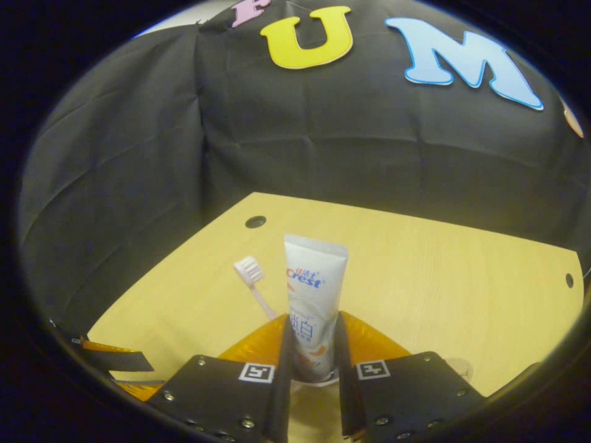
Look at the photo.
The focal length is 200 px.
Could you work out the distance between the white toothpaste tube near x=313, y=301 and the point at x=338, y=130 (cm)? distance from the white toothpaste tube near x=313, y=301 to the point at x=338, y=130 is roughly 49.4 cm
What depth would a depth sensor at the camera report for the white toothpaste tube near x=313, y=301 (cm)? The estimated depth of the white toothpaste tube near x=313, y=301 from the camera is 10.5 cm.
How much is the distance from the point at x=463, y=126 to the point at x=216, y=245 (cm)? The real-world distance between the point at x=463, y=126 and the point at x=216, y=245 is approximately 63.4 cm.
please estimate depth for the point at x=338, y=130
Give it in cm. In this image, the depth of the point at x=338, y=130 is roughly 46.2 cm.
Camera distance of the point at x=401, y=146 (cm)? The depth of the point at x=401, y=146 is 38.9 cm.
